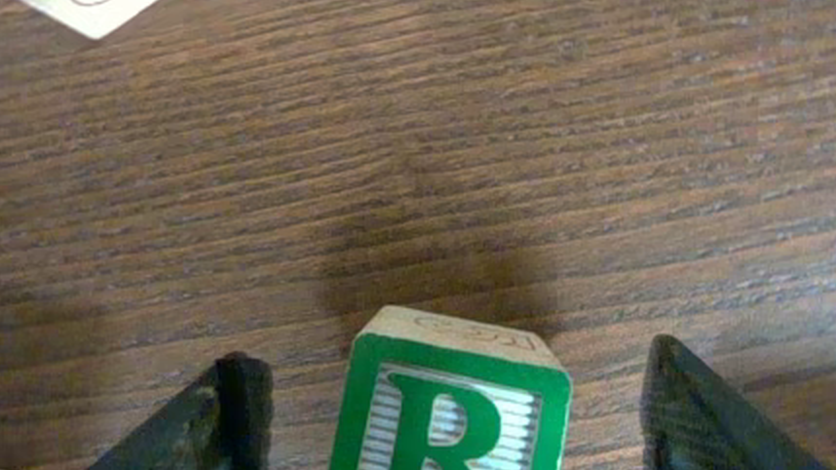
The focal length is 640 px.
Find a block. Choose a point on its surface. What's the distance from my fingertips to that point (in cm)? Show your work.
Where the fingertips would meet: at (427, 387), depth ≈ 9.5 cm
Block: at (456, 402), depth ≈ 8.3 cm
Forward = object depth − fingertip depth = 8.3 − 9.5 = -1.2 cm
Right of the fingertips ≈ 0.4 cm
Down from the fingertips ≈ -0.2 cm
Distance = √(forward² + right² + down²) = √((-1.2)² + 0.4² + (-0.2)²) = 1.3 cm
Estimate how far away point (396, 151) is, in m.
0.130
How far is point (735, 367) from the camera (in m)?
0.121
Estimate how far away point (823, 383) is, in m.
0.120
